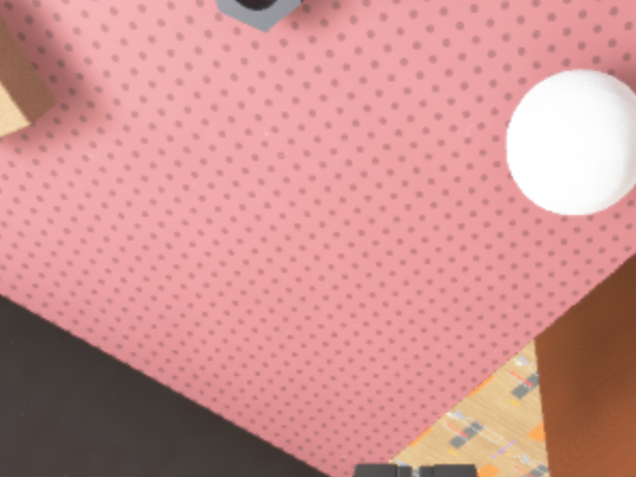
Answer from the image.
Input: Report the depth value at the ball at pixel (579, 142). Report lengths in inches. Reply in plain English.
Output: From the lens, the ball at pixel (579, 142) is about 12.4 inches away.
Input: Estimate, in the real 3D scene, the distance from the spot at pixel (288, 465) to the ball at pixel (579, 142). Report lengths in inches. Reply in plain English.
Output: Between the spot at pixel (288, 465) and the ball at pixel (579, 142), the distance is 15.2 inches.
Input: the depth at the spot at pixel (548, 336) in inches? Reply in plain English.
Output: The distance between the lens and the spot at pixel (548, 336) is 35.5 inches.
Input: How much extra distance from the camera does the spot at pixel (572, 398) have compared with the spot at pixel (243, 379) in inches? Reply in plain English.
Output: The camera's distance to the spot at pixel (572, 398) is greater than its distance to the spot at pixel (243, 379) by 10.8 inches.
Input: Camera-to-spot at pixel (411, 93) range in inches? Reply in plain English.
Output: The estimated depth of the spot at pixel (411, 93) from the camera is 15.1 inches.
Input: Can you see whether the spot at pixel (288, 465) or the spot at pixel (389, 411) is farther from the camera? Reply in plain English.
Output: Given the spot at pixel (288, 465) and the spot at pixel (389, 411), the farther one from the lens is the spot at pixel (288, 465).
